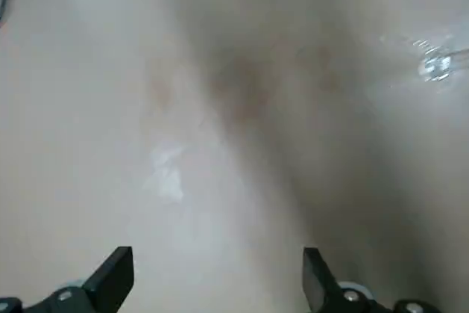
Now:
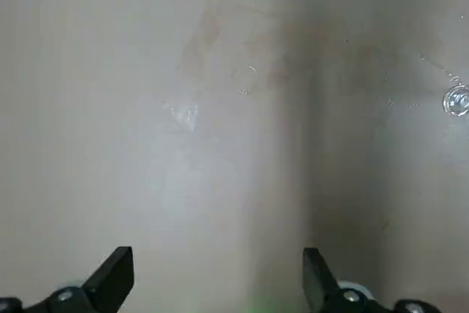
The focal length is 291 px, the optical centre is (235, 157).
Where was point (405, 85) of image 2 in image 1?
[376, 70]
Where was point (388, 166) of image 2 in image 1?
[393, 156]
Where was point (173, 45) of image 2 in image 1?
[127, 124]
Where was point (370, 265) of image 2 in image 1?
[418, 261]
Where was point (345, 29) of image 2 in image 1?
[294, 40]
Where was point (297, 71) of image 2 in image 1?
[263, 100]
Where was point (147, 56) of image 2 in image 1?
[105, 146]
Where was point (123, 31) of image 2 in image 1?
[71, 130]
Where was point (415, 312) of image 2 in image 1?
on the gripper
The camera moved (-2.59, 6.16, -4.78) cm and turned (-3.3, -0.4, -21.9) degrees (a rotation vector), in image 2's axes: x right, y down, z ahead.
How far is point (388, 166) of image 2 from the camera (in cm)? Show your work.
Match in image 1: (393, 156)
Lens distortion: small
Without the rotation = (393, 156) rotated by (3.3, 0.4, 21.9) degrees = (387, 199)
Disparity in y = 199 − 166 = 33 px
Pixels from centre = 199 − 157 = 42 px
Depth = (focal length × move down − pixels from centre × move ahead) ÷ disparity = (291 × 6.16 − 42 × (-4.78)) ÷ 33 = (1792.56 − (-200.76)) ÷ 33 = 1993.32 ÷ 33 = 60.4 cm
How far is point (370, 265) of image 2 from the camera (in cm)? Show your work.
Match in image 1: (418, 261)
Lens distortion: small
Without the rotation = (418, 261) rotated by (3.3, 0.4, 21.9) degrees = (368, 302)
Disparity in y = 302 − 265 = 37 px
Pixels from centre = 302 − 157 = 145 px
Depth = (focal length × move down − pixels from centre × move ahead) ÷ disparity = (291 × 6.16 − 145 × (-4.78)) ÷ 37 = (1792.56 − (-693.1)) ÷ 37 = 2485.66 ÷ 37 = 67.2 cm
